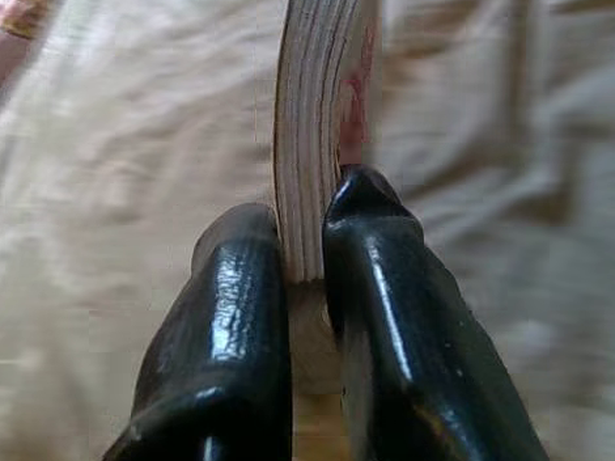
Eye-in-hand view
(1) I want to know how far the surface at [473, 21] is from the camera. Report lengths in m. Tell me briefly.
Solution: I'd estimate 0.287m.
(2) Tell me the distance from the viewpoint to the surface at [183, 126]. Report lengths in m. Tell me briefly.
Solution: 0.411m, roughly.
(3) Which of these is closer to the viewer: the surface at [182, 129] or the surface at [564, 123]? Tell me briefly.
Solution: The closer one is the surface at [564, 123].
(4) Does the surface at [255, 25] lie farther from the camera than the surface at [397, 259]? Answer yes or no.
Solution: Yes
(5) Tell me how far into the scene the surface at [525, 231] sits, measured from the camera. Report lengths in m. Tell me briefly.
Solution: About 0.232m.
